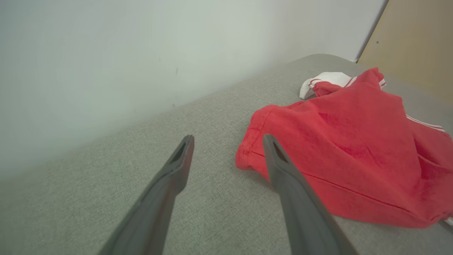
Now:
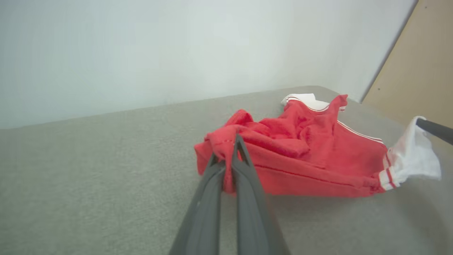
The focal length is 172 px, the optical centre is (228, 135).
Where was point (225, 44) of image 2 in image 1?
[197, 24]
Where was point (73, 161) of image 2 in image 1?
out of view
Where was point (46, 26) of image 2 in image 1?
out of view
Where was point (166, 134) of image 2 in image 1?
hidden
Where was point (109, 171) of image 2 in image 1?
out of view
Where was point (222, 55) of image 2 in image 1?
[196, 40]
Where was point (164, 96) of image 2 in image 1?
[127, 111]
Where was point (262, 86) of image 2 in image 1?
[251, 69]
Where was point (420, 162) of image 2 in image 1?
out of view
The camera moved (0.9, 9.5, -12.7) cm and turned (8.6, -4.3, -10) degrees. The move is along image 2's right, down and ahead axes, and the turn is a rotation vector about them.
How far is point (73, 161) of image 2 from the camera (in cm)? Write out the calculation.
In image 1: out of view, so can't triangulate
Depth by eye ≈ 22.6 cm
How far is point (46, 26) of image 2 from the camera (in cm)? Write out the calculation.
In image 1: out of view, so can't triangulate
Depth by eye ≈ 34.5 cm
